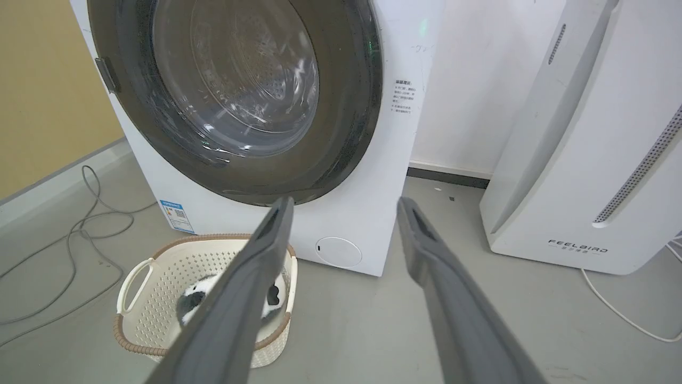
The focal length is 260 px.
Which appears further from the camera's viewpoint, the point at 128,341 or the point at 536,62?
the point at 536,62

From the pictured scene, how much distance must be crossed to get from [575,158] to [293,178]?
0.560 m

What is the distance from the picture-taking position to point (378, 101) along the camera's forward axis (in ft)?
1.152

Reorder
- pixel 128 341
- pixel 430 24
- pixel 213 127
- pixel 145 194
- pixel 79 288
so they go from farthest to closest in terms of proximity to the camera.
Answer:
pixel 145 194, pixel 79 288, pixel 213 127, pixel 128 341, pixel 430 24

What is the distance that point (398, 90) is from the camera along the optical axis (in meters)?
0.375

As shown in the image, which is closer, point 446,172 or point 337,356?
point 337,356

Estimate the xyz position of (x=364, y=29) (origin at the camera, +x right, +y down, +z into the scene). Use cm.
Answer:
(3.0, -19.0, 31.2)

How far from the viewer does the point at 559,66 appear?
51.7cm

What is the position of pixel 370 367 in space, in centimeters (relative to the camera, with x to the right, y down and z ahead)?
(6.2, 35.7, 51.5)

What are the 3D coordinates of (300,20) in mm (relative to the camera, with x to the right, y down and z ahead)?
(-54, -234, 364)

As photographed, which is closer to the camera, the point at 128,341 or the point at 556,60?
the point at 128,341

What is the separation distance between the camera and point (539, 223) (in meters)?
0.634

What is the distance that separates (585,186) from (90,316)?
44.50 inches

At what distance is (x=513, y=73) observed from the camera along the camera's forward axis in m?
0.747

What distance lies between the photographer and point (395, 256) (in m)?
0.733

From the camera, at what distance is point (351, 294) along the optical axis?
0.639 metres

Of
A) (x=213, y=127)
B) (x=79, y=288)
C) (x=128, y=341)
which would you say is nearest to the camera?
(x=128, y=341)

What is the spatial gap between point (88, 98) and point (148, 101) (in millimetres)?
749

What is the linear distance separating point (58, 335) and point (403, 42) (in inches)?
34.59

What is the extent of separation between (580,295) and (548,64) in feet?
1.898

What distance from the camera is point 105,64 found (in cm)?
42.6

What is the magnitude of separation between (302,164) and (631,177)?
66.1 cm

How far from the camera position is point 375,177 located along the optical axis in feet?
1.552
